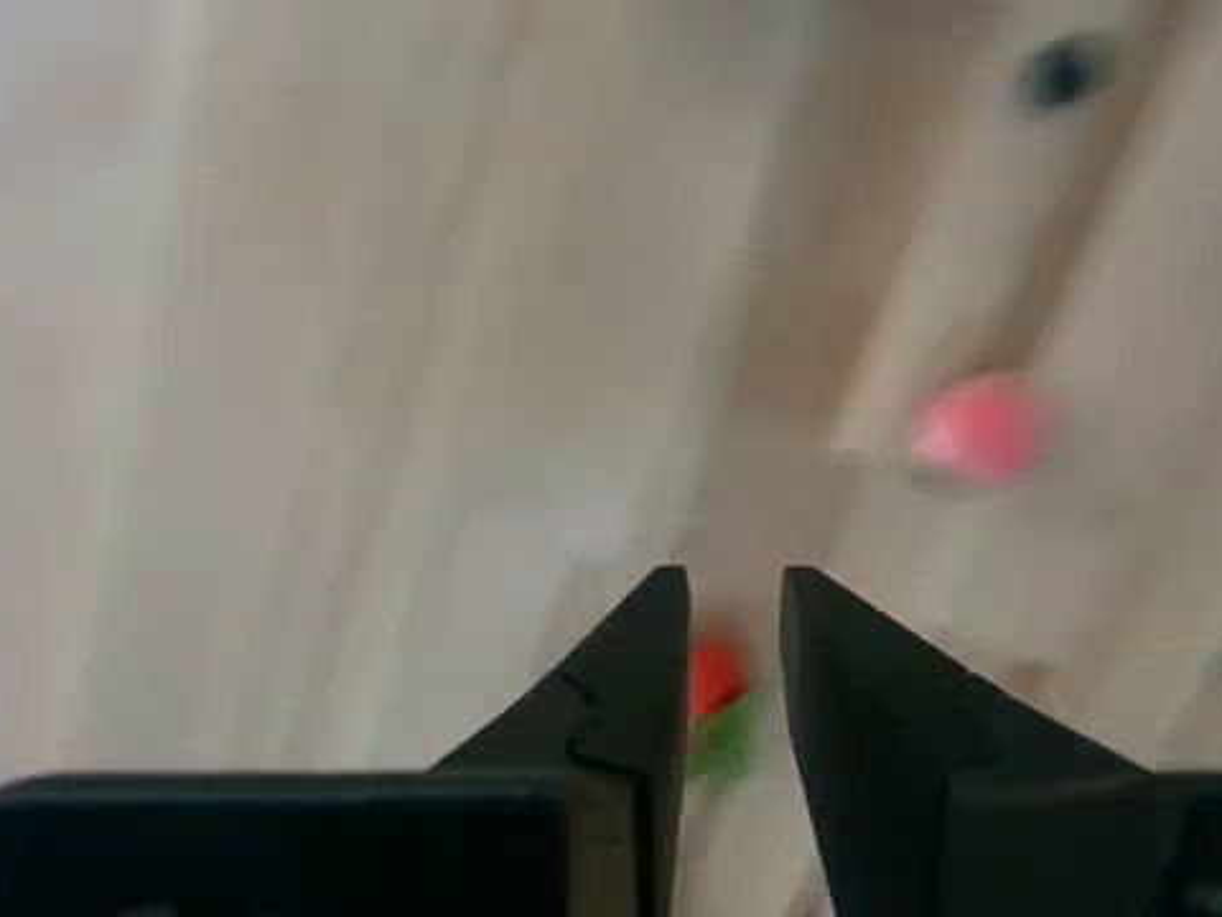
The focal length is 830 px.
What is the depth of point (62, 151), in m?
0.200
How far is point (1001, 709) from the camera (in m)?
0.068
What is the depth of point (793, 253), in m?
0.209
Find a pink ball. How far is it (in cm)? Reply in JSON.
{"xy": [981, 424], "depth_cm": 21.6}
